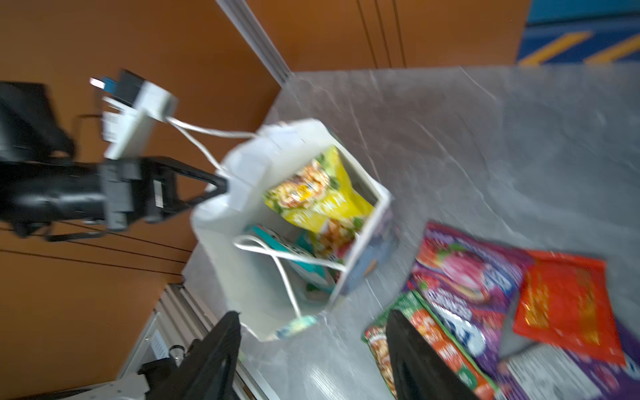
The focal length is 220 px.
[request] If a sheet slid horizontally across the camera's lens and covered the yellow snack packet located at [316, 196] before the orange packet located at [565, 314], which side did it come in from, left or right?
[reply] Left.
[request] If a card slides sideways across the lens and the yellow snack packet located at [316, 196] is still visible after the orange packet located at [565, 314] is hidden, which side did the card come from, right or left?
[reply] Right.
